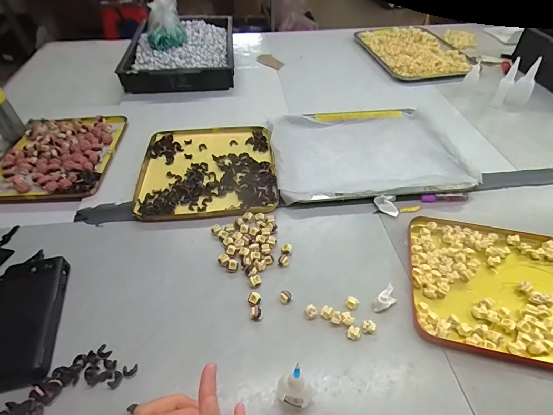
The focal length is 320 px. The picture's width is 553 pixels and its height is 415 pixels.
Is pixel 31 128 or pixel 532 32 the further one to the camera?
pixel 532 32

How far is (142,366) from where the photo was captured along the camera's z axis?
37.0 centimetres

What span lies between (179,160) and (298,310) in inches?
14.49

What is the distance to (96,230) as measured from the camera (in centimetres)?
50.4

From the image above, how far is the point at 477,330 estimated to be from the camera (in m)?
0.39

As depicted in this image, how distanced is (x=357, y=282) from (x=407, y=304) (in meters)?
0.07

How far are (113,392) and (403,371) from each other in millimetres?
322

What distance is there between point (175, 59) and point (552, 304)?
868mm

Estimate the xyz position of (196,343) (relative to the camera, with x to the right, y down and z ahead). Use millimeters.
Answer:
(-96, 164, 391)

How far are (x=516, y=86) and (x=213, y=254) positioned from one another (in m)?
0.77

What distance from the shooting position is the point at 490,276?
456mm

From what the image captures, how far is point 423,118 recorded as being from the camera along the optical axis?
69.0 centimetres

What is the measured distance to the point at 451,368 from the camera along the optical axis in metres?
0.37

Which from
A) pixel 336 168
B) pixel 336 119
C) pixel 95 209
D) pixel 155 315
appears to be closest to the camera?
pixel 155 315

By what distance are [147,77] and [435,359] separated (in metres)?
0.78

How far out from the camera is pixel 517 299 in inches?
16.93

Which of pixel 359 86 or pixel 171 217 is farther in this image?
pixel 359 86

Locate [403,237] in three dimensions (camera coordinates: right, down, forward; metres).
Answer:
(0.195, 0.047, 0.498)

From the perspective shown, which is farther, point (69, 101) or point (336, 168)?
point (69, 101)

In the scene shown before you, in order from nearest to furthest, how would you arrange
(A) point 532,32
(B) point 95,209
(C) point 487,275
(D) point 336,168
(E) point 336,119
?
(C) point 487,275, (B) point 95,209, (D) point 336,168, (E) point 336,119, (A) point 532,32

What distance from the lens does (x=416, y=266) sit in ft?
1.48

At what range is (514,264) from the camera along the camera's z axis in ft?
1.53

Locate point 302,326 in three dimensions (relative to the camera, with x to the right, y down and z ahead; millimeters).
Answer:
(32, 148, 405)
